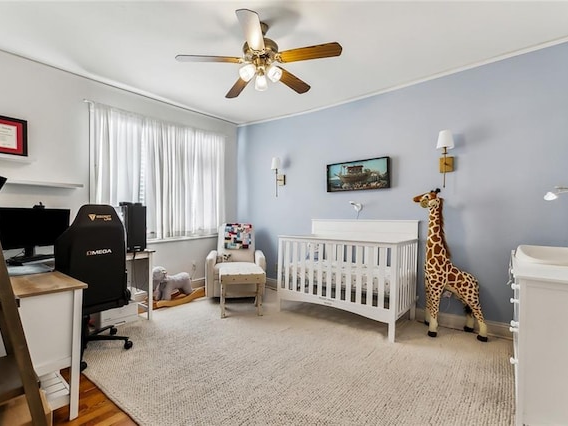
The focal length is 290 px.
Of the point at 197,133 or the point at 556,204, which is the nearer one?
the point at 556,204

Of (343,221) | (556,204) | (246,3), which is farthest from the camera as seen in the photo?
(343,221)

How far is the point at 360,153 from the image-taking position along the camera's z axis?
11.7ft

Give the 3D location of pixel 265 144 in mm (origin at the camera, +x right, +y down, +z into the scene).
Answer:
(-287, -1035, 4441)

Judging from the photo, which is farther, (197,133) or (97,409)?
(197,133)

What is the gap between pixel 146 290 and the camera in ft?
10.9

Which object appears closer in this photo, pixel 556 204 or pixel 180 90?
pixel 556 204

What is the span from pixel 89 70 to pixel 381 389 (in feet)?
12.1

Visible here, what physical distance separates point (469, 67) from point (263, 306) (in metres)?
3.21

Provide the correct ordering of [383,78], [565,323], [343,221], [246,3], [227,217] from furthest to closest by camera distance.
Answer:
[227,217], [343,221], [383,78], [246,3], [565,323]

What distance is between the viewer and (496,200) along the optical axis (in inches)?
109

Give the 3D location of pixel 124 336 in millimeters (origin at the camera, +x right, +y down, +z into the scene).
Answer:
(-1380, 1066, 2482)

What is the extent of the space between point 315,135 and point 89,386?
3.44 metres

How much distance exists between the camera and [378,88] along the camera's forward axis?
10.9 ft

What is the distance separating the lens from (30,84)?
261cm

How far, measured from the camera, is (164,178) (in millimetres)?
3659

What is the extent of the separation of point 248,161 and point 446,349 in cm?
347

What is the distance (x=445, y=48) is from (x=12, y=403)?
11.5 feet

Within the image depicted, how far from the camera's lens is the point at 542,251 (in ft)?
7.51

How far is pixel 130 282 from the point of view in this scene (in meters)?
3.32

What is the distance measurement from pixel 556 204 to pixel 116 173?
419cm

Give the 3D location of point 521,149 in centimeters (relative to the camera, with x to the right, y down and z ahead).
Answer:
(206, -55, 266)

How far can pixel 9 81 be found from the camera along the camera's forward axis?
98.0 inches
